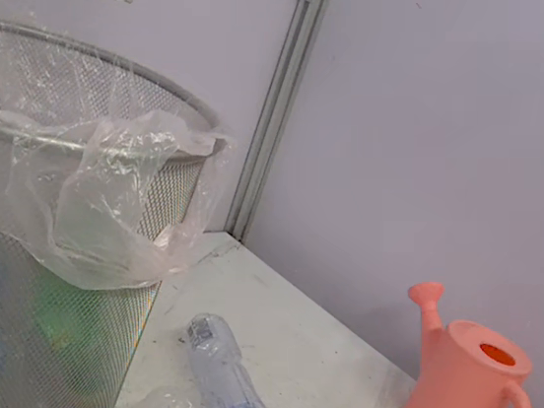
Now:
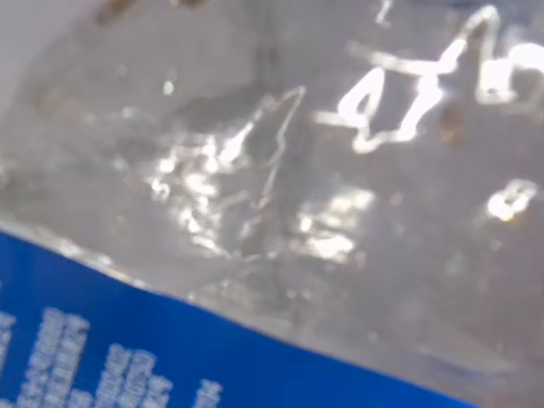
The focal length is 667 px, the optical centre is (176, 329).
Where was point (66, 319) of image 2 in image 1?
out of view
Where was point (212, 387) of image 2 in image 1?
out of view
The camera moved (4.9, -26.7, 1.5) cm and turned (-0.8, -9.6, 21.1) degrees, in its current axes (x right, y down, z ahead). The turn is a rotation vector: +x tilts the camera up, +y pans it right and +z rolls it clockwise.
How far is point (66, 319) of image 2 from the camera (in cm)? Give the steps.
Match in image 1: out of view, so can't triangulate
Estimated depth ≈ 6.9 cm
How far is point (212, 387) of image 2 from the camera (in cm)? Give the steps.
Match in image 1: out of view, so can't triangulate
Estimated depth ≈ 6.7 cm
